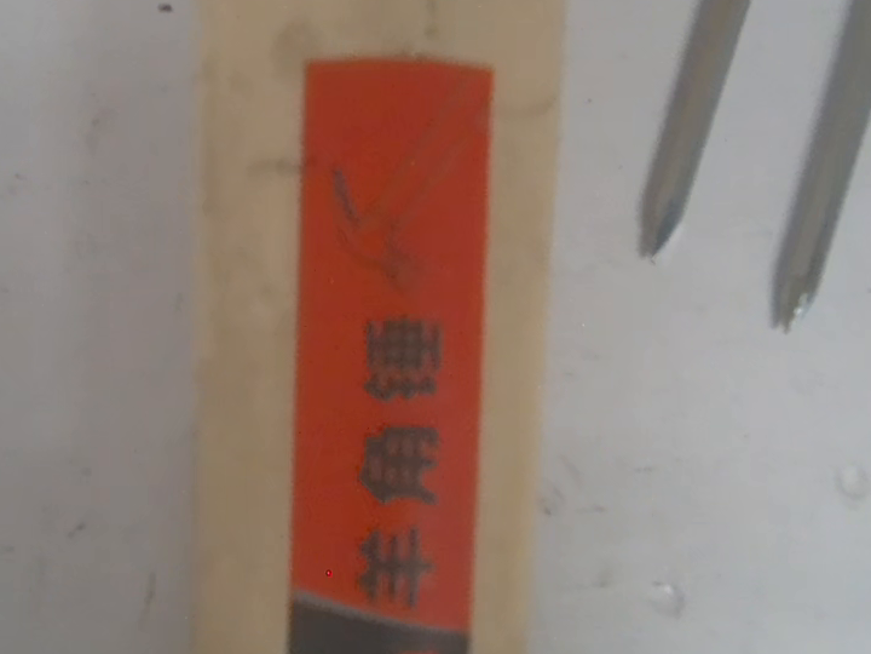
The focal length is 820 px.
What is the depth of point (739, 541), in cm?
10.2
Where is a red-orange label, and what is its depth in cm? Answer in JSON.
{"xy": [394, 118], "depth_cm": 6.4}
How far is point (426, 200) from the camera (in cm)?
6.4
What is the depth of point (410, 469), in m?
0.064
